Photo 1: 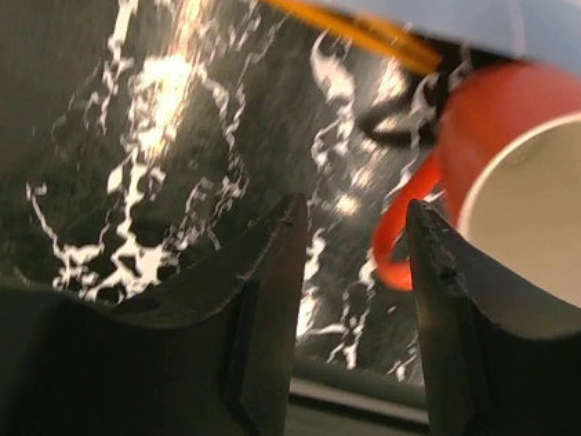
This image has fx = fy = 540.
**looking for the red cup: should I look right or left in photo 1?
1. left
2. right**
2.

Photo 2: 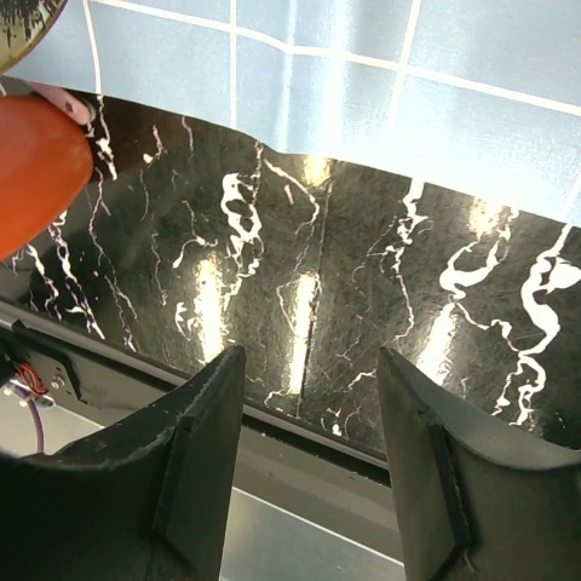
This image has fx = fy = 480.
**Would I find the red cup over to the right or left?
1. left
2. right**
1.

